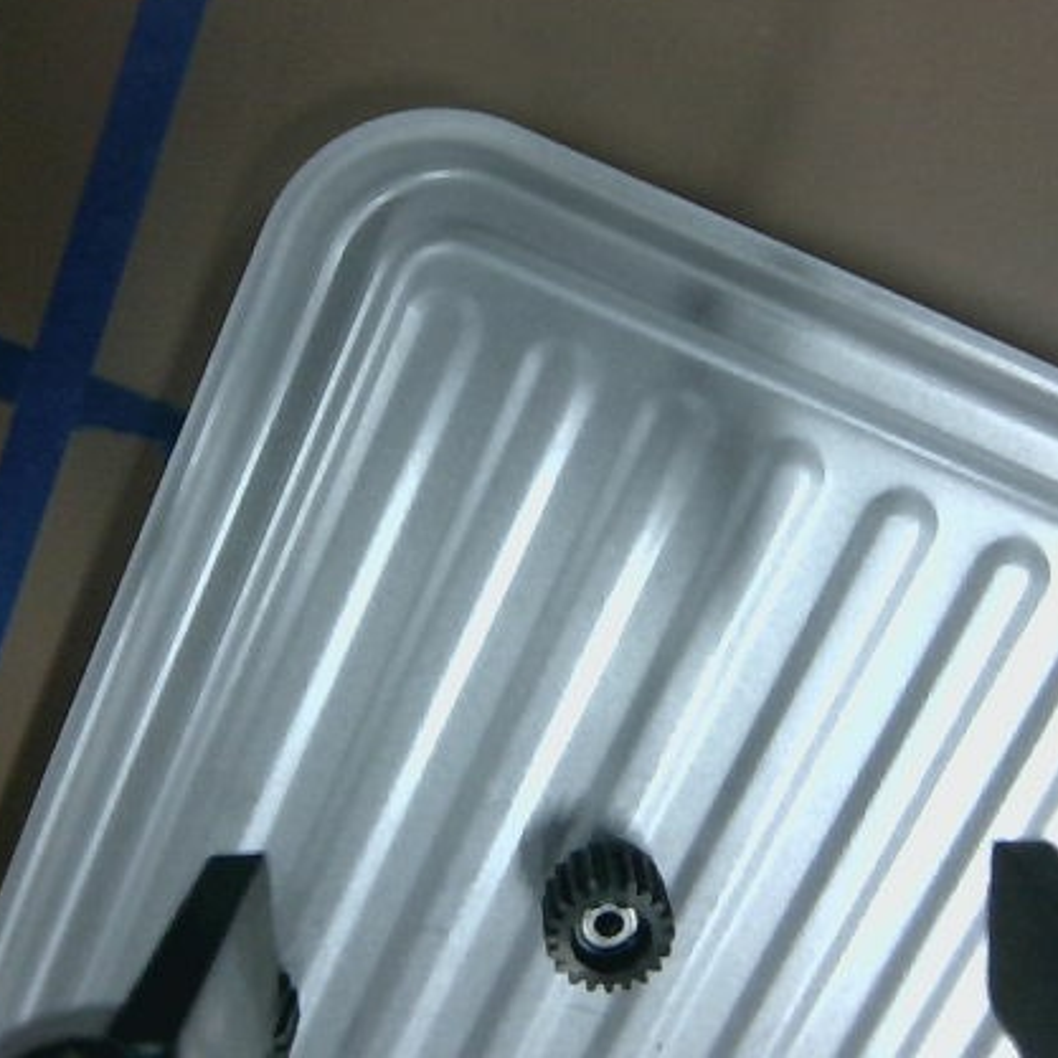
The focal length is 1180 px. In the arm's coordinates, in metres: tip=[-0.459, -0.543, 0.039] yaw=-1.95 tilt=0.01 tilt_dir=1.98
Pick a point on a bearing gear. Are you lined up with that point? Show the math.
Bearing gear: at (607, 907)
Spot straight below the gripper: (609, 764)
Offset right in the image ≈ -0.001 m
Offset up in the image ≈ -0.022 m
Image right, in the arm's axes = (cos(yaw), sin(yaw)) = (cos(-1.95), sin(-1.95)) = (-0.370, -0.929)
Image up, in the arm's axes = (-sin(yaw), cos(yaw)) = (0.929, -0.370)
Move = offset right × image right + offset up × image up = -0.001 × (-0.370, -0.929) + (-0.022) × (0.929, -0.370) = (-0.020, 0.009) m
New position = tip + move = (-0.459, -0.543) + (-0.020, 0.009) = (-0.479, -0.534) m
Length of the move = √((-0.020)² + 0.009²) = 0.022 m
Lined up (within 0.02 m)? 0.022 ≥ 0.02, so no
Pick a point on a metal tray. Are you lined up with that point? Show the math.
Metal tray: at (584, 513)
Spot straight below the gripper: (609, 764)
Offset right in the image ≈ -0.003 m
Offset up in the image ≈ 0.044 m
Image right, in the arm's axes = (cos(yaw), sin(yaw)) = (cos(-1.95), sin(-1.95)) = (-0.370, -0.929)
Image up, in the arm's axes = (-sin(yaw), cos(yaw)) = (0.929, -0.370)
Move = offset right × image right + offset up × image up = -0.003 × (-0.370, -0.929) + 0.044 × (0.929, -0.370) = (0.042, -0.013) m
New position = tip + move = (-0.459, -0.543) + (0.042, -0.013) = (-0.417, -0.556) m
Length of the move = √(0.042² + (-0.013)²) = 0.044 m
Lined up (within 0.02 m)? 0.044 ≥ 0.02, so no
